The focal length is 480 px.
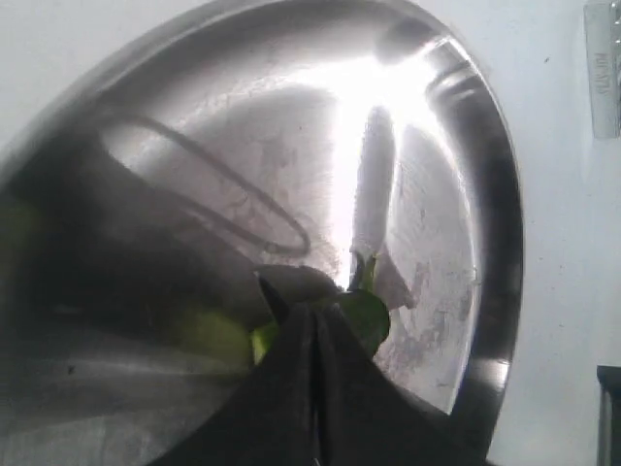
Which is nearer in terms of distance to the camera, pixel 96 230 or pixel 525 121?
pixel 96 230

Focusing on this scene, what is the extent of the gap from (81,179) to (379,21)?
103mm

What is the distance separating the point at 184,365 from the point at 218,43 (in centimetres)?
8.2

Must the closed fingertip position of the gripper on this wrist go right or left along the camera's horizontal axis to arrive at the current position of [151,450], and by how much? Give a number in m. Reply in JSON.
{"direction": "left", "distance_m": 0.041}

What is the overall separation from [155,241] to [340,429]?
0.067 meters

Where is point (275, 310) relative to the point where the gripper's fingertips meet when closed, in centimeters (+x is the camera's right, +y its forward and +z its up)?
(-1.2, 2.4, 0.2)

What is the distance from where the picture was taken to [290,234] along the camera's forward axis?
146 millimetres

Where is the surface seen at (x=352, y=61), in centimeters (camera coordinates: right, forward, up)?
(1.4, 15.1, 4.7)

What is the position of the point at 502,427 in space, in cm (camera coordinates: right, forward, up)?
(11.7, 29.3, -13.1)

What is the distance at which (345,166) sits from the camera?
15.8 cm

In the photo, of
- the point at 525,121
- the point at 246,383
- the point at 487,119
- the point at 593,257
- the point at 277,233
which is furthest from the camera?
the point at 593,257

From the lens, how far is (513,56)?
233 millimetres

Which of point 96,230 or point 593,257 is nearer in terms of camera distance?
point 96,230

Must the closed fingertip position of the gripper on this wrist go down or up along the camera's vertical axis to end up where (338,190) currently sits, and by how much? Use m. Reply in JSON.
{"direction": "up", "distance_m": 0.039}

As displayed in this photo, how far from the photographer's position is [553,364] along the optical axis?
351 mm

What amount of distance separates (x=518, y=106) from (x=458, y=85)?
7.1 centimetres

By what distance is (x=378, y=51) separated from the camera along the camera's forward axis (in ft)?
0.518

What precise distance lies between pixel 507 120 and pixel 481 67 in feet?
0.130

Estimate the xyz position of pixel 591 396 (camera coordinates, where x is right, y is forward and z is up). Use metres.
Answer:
(0.262, 0.447, -0.172)

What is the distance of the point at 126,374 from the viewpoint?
0.114m

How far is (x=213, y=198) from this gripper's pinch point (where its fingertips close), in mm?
44

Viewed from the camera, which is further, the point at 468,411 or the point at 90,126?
the point at 468,411

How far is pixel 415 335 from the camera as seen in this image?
0.667 ft

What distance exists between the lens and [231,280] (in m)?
0.132

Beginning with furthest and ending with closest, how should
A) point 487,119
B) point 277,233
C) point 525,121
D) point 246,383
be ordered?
point 525,121 → point 487,119 → point 277,233 → point 246,383

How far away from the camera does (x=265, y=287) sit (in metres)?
0.141

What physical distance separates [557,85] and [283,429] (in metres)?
0.275
